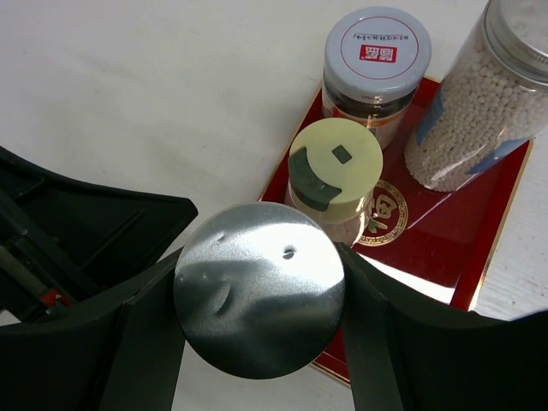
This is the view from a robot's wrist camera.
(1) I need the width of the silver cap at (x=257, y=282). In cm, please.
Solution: 5.4
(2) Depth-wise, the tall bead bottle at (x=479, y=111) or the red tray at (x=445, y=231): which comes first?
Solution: tall bead bottle
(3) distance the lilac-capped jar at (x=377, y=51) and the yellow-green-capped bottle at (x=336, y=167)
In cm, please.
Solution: 8.3
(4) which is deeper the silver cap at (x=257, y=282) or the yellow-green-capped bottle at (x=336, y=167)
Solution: yellow-green-capped bottle
